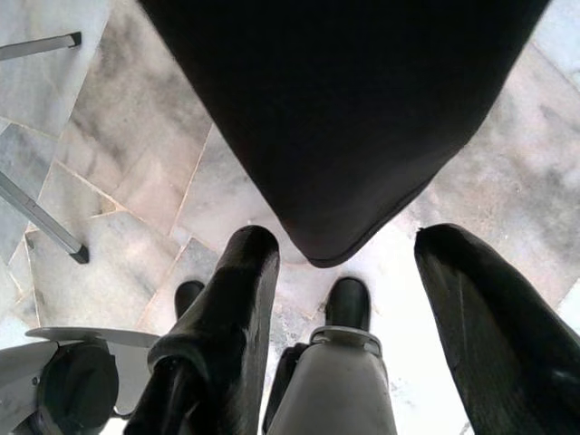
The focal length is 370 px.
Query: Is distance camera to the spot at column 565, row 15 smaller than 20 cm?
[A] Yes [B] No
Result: B
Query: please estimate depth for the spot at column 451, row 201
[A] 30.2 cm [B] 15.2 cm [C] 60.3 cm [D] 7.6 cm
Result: C
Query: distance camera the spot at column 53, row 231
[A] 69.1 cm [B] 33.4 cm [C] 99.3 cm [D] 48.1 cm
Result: A
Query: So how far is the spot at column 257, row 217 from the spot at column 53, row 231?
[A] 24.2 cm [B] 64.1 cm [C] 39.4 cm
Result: C
